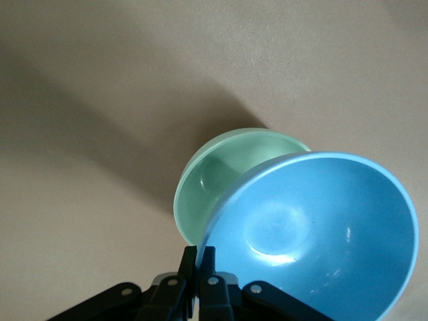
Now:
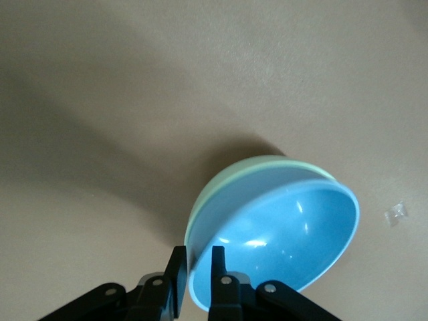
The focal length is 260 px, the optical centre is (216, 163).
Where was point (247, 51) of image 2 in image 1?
[238, 32]
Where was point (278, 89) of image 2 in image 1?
[266, 69]
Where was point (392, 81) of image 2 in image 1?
[371, 68]
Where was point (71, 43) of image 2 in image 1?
[76, 17]
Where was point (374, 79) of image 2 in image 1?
[354, 65]
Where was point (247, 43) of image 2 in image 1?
[239, 25]
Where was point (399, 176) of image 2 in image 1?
[374, 157]
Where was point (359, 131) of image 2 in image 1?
[339, 113]
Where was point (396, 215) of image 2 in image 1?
hidden
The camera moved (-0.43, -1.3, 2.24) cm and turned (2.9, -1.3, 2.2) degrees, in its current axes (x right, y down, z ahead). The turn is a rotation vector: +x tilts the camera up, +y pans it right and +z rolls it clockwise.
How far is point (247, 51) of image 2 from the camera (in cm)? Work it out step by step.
Same point in image 1: (238, 32)
Lens distortion: small
Corrected for the turn = (238, 32) rotated by (-2.9, 1.3, -2.2) degrees = (239, 47)
Parallax in x = 239 - 247 = -8 px, too small to triangulate
Depth ≈ 19.6 cm
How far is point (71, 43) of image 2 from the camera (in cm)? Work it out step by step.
Same point in image 1: (76, 17)
Lens distortion: small
Corrected for the turn = (76, 17) rotated by (-2.9, 1.3, -2.2) degrees = (82, 41)
Parallax in x = 82 - 71 = 11 px
Pixels from centre = 82 - 216 = -134 px
Depth = (focal length · move right - pixels from centre · move ahead) / parallax = (260 · (-0.43) - (-134) · 2.24) / 11 = (-111.8 - (-300.16)) / 11 = 188.36 / 11 = 17.1 cm
